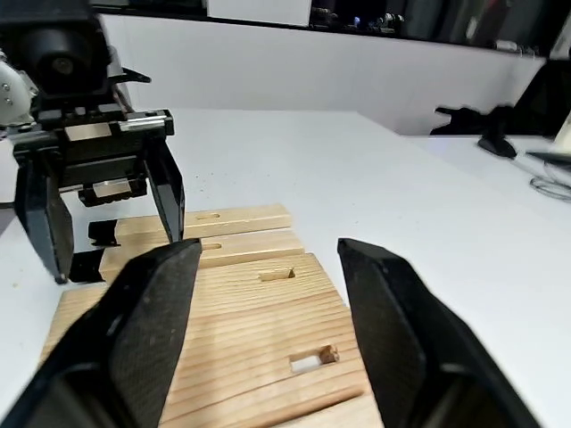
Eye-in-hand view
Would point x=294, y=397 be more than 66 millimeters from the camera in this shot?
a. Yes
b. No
a.
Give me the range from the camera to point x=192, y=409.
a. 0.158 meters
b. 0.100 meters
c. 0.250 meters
a.
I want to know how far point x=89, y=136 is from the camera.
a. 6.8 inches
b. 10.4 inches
a.
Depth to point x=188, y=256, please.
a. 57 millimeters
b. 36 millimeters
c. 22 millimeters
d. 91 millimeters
d.
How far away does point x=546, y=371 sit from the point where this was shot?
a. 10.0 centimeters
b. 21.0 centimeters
b.
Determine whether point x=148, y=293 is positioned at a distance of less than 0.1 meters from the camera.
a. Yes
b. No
a.
